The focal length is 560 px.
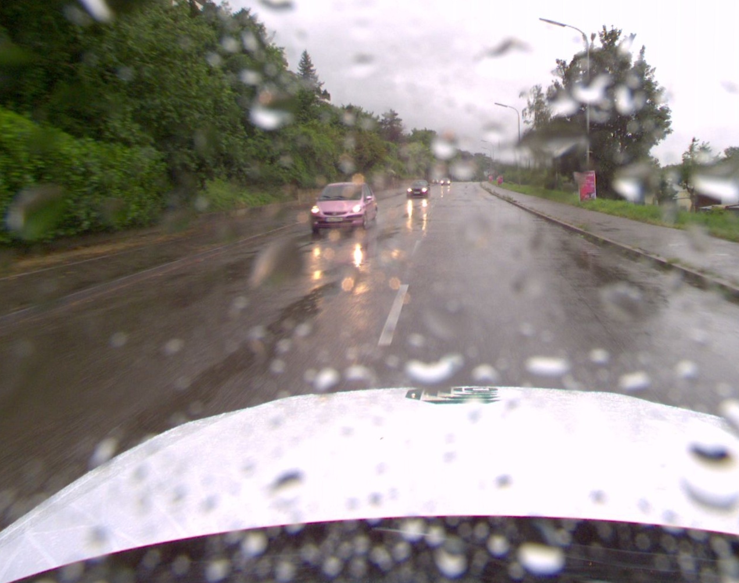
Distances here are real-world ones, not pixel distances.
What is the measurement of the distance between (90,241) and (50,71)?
421cm

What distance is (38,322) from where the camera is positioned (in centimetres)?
743

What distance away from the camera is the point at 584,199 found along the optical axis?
82.8ft

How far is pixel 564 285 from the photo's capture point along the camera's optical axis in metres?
7.79

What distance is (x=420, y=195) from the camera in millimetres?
44692

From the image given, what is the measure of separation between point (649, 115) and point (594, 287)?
35.1m

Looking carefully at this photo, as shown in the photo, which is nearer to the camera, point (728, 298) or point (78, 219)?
point (728, 298)

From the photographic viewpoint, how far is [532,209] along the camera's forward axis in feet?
81.4

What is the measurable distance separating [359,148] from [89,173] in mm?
33995

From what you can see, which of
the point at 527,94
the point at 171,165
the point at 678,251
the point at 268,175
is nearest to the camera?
the point at 678,251

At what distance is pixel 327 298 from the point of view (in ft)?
25.1

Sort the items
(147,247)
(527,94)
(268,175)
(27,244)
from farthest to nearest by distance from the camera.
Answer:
(527,94), (268,175), (147,247), (27,244)

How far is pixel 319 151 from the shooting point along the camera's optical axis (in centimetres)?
3332

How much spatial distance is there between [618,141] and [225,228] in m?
30.3

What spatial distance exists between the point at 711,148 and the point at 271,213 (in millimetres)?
29280

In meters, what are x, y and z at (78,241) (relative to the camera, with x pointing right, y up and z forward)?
(-6.66, 1.25, 14.23)

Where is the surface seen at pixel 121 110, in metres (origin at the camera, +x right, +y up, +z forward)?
(-6.10, 4.50, 14.39)

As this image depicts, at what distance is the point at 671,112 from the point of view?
1458 inches

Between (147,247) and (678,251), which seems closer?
(678,251)

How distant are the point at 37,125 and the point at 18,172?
1.55 m

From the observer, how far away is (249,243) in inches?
609

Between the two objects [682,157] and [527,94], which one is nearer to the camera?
[682,157]

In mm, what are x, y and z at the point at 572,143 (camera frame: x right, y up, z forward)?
(14459, 10165, 37411)
